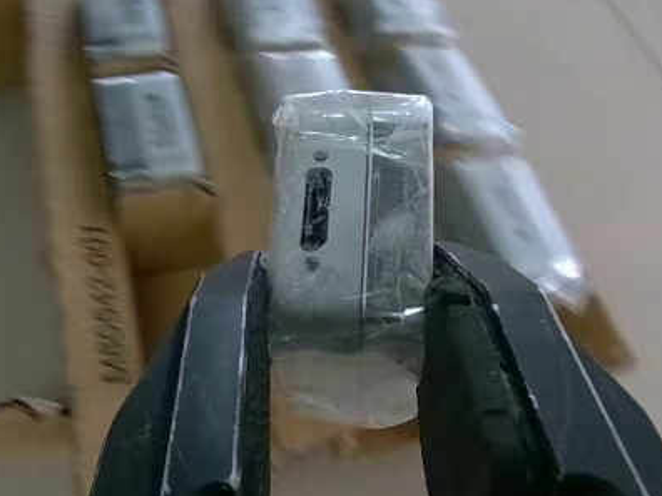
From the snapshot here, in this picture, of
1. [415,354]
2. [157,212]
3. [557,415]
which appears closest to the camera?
[557,415]

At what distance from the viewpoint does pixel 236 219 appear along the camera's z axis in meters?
0.173

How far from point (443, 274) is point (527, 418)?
28 millimetres

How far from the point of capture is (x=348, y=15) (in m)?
0.225

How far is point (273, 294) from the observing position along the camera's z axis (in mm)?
89

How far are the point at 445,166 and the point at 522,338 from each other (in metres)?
0.126

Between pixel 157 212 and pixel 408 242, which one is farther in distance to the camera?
pixel 157 212

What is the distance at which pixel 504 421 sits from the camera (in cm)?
6.3

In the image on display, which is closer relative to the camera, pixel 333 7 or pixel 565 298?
pixel 565 298

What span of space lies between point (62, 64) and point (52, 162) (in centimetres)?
4.3

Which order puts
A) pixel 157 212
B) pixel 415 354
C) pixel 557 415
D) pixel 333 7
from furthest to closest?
pixel 333 7, pixel 157 212, pixel 415 354, pixel 557 415

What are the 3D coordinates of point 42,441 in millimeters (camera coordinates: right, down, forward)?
(-61, 41, 136)

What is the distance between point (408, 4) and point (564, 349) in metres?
0.182

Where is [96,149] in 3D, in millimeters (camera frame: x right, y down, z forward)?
(-65, -27, 179)

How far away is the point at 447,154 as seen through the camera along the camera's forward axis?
0.192 meters

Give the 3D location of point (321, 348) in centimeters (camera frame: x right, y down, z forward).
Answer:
(-0.1, 1.3, 8.9)

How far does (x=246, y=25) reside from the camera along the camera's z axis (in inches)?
8.07

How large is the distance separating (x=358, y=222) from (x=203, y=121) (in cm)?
11.4

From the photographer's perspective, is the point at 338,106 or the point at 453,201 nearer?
the point at 338,106

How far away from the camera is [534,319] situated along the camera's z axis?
0.072m

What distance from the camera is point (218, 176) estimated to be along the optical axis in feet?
0.594

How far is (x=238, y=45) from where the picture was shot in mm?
205

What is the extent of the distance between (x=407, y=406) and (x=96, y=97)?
13.1 centimetres
